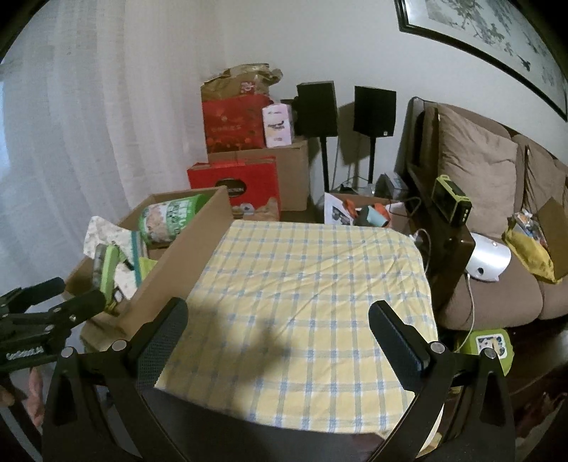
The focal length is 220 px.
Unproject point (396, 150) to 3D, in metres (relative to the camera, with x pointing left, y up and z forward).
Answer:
(-0.630, 0.453, 0.974)

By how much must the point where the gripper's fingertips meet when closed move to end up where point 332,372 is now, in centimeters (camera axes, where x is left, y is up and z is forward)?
(-6.5, -12.8, 9.2)

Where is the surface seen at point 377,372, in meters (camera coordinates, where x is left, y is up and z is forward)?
(-0.122, -0.168, 0.209)

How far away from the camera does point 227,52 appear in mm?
779

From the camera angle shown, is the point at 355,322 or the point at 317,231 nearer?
the point at 355,322

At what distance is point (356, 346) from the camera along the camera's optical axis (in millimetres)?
245

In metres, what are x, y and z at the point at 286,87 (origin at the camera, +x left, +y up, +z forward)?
(-0.040, 0.721, 0.890)

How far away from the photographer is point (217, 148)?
763mm

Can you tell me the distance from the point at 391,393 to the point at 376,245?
0.930ft

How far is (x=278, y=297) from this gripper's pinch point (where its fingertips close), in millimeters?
207

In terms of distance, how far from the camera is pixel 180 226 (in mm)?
388

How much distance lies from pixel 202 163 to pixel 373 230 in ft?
2.101

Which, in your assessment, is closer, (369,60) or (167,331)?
(167,331)

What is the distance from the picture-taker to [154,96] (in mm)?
448

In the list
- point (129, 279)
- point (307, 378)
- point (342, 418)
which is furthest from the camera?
point (129, 279)

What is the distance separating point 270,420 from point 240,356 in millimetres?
96

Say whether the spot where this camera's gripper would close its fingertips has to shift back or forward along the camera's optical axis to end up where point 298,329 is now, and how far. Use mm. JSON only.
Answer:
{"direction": "forward", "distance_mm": 149}

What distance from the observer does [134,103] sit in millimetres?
389

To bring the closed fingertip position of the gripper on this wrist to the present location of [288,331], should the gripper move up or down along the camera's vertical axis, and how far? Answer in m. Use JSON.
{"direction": "down", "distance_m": 0.094}

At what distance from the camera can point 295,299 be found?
12.69 inches

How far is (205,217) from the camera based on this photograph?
385 mm

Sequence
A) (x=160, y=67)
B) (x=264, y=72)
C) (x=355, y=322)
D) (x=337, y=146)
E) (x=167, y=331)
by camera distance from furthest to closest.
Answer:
1. (x=337, y=146)
2. (x=264, y=72)
3. (x=160, y=67)
4. (x=355, y=322)
5. (x=167, y=331)

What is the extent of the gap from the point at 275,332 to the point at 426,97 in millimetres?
1218

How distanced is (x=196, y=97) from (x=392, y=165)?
100.3cm

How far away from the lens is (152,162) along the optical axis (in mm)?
525

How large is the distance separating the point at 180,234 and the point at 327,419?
1.076ft

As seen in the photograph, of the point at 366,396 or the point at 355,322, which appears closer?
the point at 366,396
